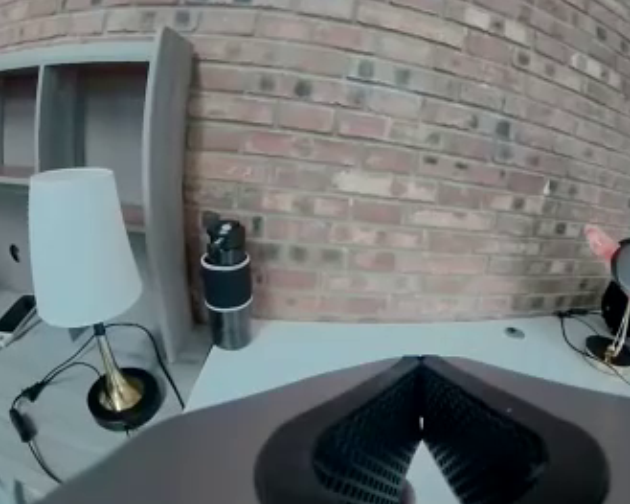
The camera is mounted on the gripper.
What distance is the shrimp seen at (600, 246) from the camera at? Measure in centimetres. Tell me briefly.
In camera coordinates, the shrimp seen at (600, 246) has a depth of 10.4 centimetres.

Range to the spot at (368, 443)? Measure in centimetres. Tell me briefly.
The camera sees the spot at (368, 443) at a depth of 7.6 centimetres.

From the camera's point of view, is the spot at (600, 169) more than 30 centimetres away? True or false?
True.

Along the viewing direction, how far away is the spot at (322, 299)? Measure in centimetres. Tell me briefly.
The spot at (322, 299) sits 69.4 centimetres from the camera.

